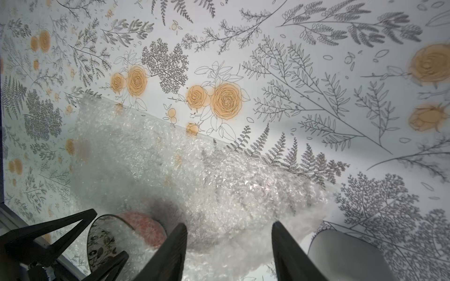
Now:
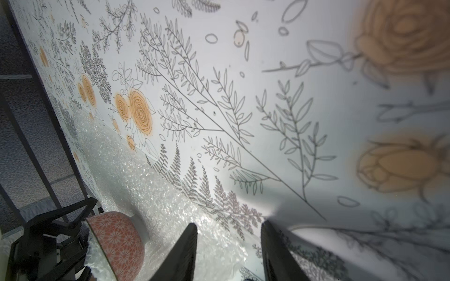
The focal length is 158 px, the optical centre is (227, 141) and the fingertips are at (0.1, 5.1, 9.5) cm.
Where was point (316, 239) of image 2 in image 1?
[385, 169]
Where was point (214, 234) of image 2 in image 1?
[293, 195]
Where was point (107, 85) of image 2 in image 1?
[181, 77]
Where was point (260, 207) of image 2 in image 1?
[346, 159]
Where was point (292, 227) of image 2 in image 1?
[370, 166]
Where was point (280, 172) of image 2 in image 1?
[365, 131]
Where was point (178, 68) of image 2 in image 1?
[291, 70]
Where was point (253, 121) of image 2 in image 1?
[350, 102]
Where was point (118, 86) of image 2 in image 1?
[202, 78]
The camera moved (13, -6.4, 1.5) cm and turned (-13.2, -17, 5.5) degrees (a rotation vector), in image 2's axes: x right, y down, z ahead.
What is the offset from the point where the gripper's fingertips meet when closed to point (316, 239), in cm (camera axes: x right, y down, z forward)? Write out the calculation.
In image 1: (385, 169)
Lens distortion: small
With the camera's turn undone = (385, 169) rotated by (13.2, 17, -5.5) degrees = (524, 111)
Shift in x = 524 - 316 = 208 px
Pixels from centre = 524 - 227 = 297 px
Depth = (focal length × move right - pixels from centre × move ahead) / shift = (158 × 13 - 297 × 1.5) / 208 = (2054 - 445.5) / 208 = 1608.5 / 208 = 7.7 cm
Right of the camera ≈ 4.4 cm
Down from the camera ≈ 4.4 cm
From the fingertips = (right, down, depth) - fingertips = (4.4, 4.4, 7.7) - (0.1, 5.1, 9.5) = (4.3, -0.7, -1.8) cm
Between the fingers? maybe
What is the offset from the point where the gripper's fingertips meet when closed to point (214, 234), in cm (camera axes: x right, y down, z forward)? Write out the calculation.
In image 1: (293, 195)
Lens distortion: small
With the camera's turn undone = (293, 195) rotated by (13.2, 17, -5.5) degrees = (357, 153)
Shift in x = 357 - 214 = 143 px
Pixels from centre = 357 - 227 = 130 px
Depth = (focal length × move right - pixels from centre × move ahead) / shift = (158 × 13 - 130 × 1.5) / 143 = (2054 - 195) / 143 = 1859 / 143 = 13.0 cm
Right of the camera ≈ -1.0 cm
Down from the camera ≈ 7.1 cm
From the fingertips = (right, down, depth) - fingertips = (-1.0, 7.1, 13.0) - (0.1, 5.1, 9.5) = (-1.1, 2.0, 3.5) cm
Between the fingers? no
